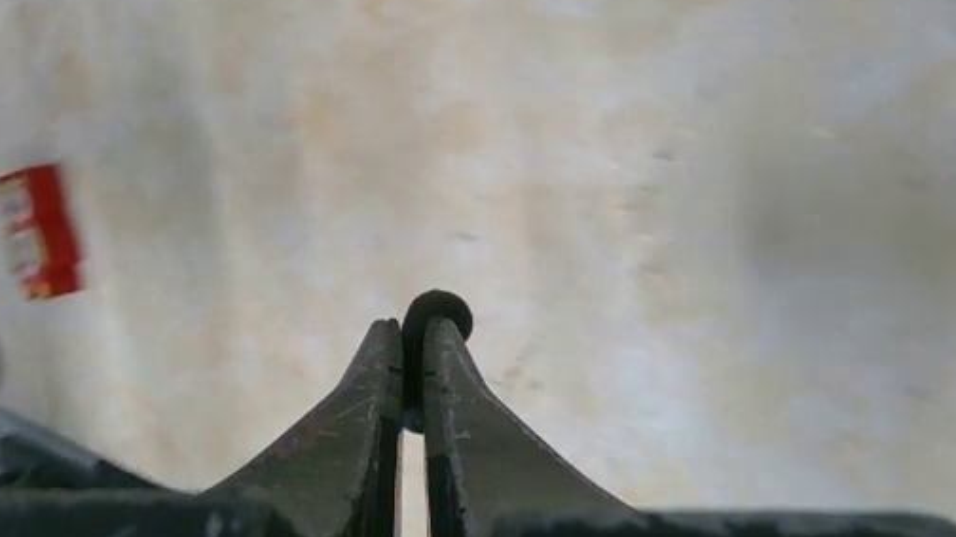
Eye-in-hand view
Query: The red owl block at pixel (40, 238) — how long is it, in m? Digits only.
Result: 0.068
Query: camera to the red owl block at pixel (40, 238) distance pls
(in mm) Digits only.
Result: 422
